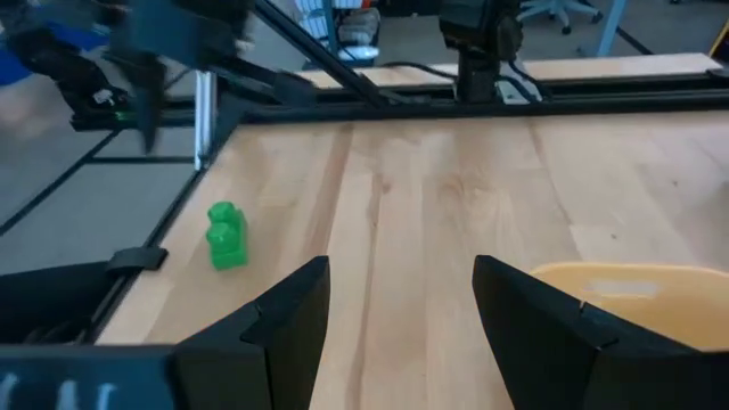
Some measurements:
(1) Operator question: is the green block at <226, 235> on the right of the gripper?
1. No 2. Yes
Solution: 1
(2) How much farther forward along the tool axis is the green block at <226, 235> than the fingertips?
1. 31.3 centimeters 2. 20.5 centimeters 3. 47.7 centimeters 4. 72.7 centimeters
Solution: 2
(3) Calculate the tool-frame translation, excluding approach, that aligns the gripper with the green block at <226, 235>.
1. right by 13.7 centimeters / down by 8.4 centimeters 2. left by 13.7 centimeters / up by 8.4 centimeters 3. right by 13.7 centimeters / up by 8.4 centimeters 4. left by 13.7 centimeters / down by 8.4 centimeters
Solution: 4
